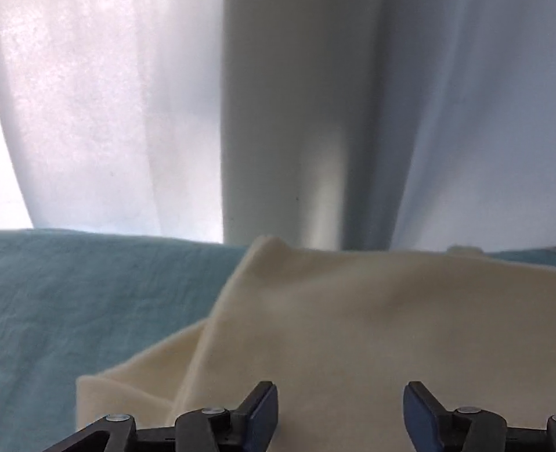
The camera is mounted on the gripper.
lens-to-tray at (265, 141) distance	No tray in view.
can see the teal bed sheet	True.
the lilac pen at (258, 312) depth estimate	Not visible.
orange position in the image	Can't see any orange.
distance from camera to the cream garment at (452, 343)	8.0 in.
